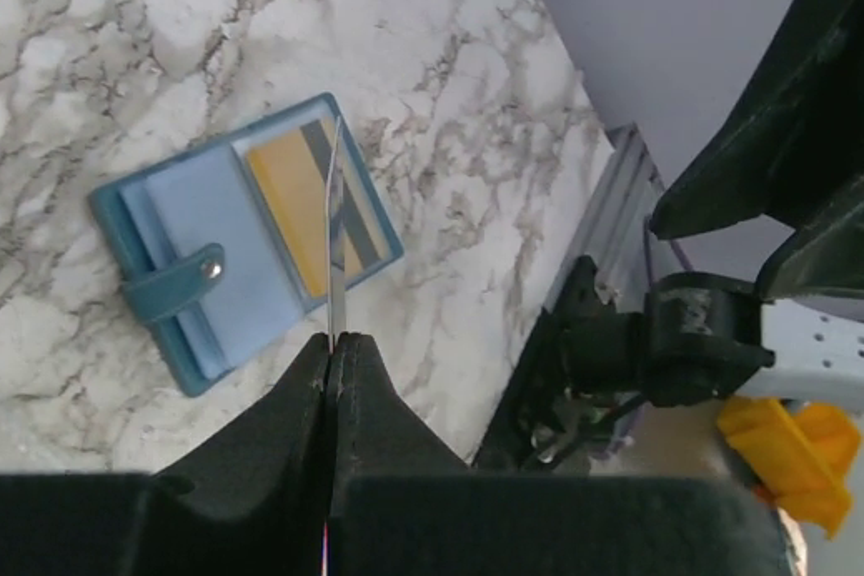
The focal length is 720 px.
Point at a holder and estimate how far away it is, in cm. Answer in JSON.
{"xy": [188, 225], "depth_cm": 32.9}
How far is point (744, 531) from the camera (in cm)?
3.2
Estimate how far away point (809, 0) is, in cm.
25.2
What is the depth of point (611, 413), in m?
0.60
